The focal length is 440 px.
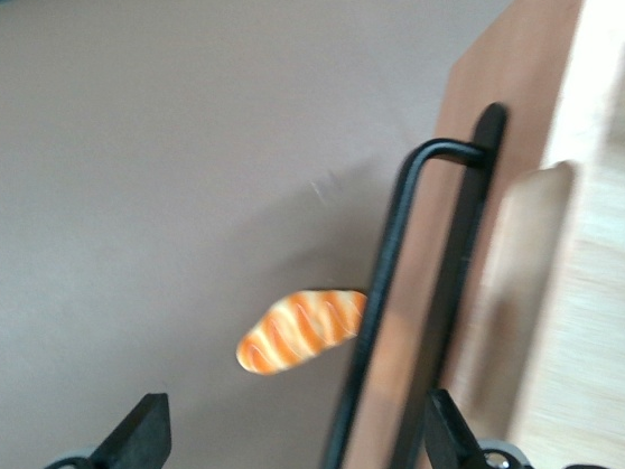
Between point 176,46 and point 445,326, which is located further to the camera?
point 176,46

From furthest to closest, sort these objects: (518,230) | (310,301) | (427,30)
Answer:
(427,30) > (310,301) > (518,230)

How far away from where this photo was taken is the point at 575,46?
0.139 metres

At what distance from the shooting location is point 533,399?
13.4cm

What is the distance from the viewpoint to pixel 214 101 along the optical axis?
42.2cm

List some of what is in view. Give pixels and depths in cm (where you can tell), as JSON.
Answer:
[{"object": "thin black wire handle", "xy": [382, 290]}, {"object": "small orange-and-white toy bread", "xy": [299, 330], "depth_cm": 39.6}]

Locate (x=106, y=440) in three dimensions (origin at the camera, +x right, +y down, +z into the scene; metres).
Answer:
(-0.055, 0.055, 0.117)

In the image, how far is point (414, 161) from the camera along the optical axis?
6.93 inches

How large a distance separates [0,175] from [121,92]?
13.5 cm

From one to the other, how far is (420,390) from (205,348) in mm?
294

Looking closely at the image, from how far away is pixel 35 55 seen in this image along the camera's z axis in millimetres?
414

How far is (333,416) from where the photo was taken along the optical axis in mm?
429

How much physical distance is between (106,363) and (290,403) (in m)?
0.180

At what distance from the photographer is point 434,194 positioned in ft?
0.724

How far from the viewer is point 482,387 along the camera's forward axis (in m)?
0.153

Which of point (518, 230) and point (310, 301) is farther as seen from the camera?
point (310, 301)

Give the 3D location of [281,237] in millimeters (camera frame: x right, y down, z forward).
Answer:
(-30, 3, 425)

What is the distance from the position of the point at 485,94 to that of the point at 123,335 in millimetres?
374
